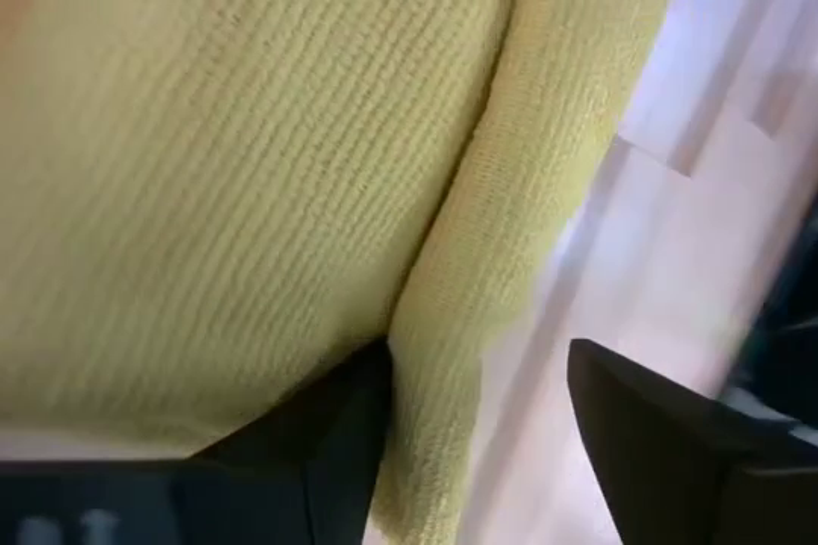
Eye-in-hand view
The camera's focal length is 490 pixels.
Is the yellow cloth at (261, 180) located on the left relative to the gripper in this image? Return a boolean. true
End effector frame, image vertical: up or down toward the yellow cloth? up
